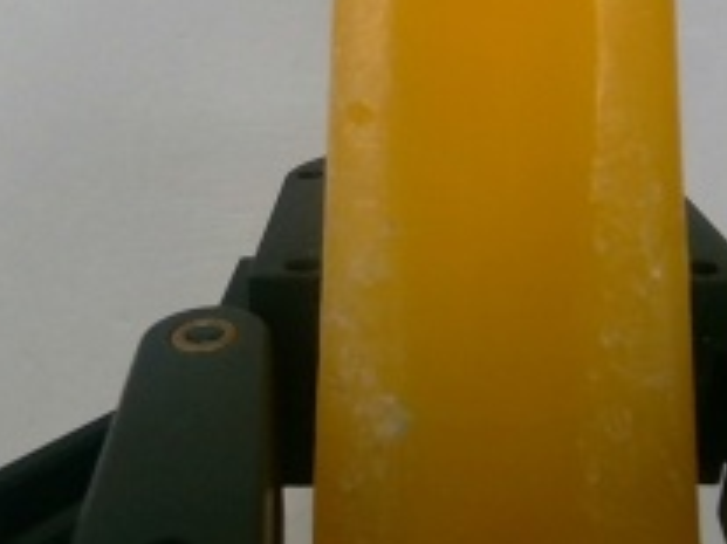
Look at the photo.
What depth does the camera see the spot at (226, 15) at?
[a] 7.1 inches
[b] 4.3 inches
[a] 7.1 inches

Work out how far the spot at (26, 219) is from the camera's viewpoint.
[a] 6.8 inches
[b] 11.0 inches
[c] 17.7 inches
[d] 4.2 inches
[a] 6.8 inches

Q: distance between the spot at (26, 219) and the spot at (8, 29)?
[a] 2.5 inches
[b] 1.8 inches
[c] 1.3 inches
[b] 1.8 inches

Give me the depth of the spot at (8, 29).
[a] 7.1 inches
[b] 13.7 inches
[a] 7.1 inches

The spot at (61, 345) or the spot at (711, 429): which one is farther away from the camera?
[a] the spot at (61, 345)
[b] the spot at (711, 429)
[a] the spot at (61, 345)

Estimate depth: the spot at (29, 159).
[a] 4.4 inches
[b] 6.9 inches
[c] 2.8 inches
[b] 6.9 inches

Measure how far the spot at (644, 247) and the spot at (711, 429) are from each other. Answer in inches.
1.0 inches

